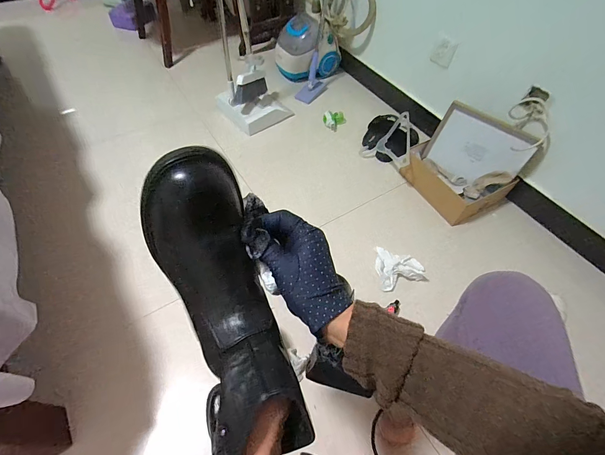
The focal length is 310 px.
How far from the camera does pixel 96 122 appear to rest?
158.5cm

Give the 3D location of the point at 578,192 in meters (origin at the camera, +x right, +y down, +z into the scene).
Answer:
(0.908, -0.116, 1.022)

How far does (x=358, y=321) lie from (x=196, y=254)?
164 mm

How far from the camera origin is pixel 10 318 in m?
0.524

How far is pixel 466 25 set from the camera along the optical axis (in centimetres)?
105.9

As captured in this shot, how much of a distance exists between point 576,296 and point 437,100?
0.889 metres

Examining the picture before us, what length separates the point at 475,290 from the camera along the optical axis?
0.491m

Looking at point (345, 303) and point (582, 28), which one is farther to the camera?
point (582, 28)

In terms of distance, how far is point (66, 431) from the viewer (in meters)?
0.741

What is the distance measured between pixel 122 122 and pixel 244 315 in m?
1.705

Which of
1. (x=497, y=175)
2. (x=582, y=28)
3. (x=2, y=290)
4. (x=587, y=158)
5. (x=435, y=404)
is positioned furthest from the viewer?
(x=497, y=175)

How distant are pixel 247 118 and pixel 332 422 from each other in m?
1.129

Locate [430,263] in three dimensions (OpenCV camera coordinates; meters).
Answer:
(0.431, 0.121, 1.050)

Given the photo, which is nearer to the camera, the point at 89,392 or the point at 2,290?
the point at 2,290

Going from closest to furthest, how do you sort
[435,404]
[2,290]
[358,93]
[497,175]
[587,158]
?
[435,404] → [2,290] → [587,158] → [497,175] → [358,93]

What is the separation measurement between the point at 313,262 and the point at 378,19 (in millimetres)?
1459

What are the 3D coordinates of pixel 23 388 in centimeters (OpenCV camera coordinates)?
(-44.3, 25.5, 49.3)

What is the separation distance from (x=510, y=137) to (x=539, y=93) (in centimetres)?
14.3

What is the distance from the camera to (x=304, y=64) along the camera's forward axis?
4.937 feet

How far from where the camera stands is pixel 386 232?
1.098 meters

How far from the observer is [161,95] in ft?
5.502

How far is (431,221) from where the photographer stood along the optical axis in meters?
1.158

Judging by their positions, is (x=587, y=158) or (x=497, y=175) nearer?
(x=587, y=158)
